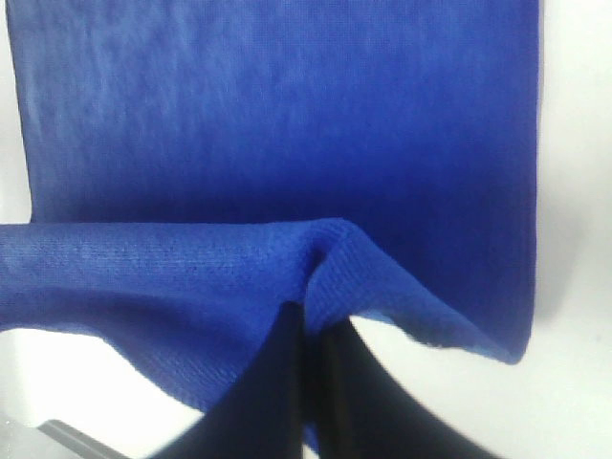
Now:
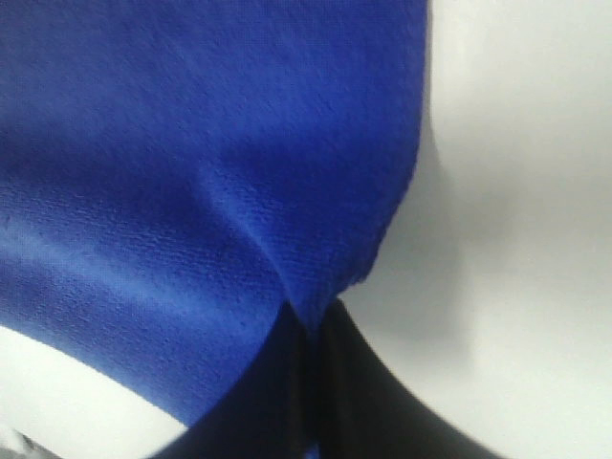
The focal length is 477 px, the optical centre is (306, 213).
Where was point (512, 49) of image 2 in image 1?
out of view
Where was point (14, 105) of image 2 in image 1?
[155, 39]
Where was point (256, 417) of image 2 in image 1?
on the gripper
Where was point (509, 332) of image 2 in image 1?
[584, 138]
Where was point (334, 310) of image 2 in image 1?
on the gripper
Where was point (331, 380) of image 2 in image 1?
on the gripper
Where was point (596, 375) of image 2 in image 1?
out of view
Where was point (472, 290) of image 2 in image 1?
[549, 104]
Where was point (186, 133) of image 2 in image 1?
[299, 28]
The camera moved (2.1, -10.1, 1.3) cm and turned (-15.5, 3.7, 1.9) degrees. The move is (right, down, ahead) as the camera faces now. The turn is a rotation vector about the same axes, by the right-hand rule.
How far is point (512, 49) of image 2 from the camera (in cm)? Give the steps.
Same point in image 1: out of view, so can't triangulate
Depth ≈ 10.5 cm
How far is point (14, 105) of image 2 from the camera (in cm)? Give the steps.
Same point in image 1: (155, 39)
Lens distortion: small
Corrected for the turn = (155, 39) rotated by (15.5, -3.7, -1.9) degrees = (84, -128)
Shift in y = -128 - 105 = -233 px
Pixels from centre = -128 - 213 = -341 px
Depth = (focal length * move down - pixels from centre * move ahead) / shift = (477 * (-10.1) - (-341) * 1.3) / (-233) = (-4817.7 - (-443.3)) / (-233) = -4374.4 / (-233) = 18.8 cm
